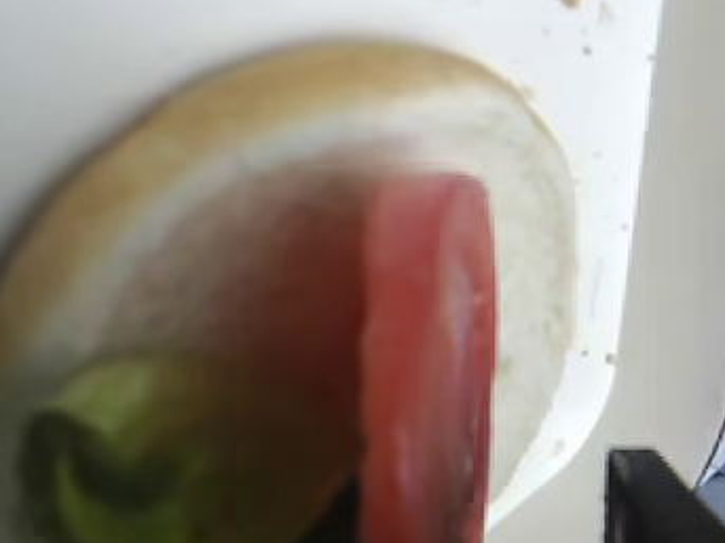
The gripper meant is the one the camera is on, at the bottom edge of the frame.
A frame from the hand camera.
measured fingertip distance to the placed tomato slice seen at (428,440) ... 3.1 centimetres
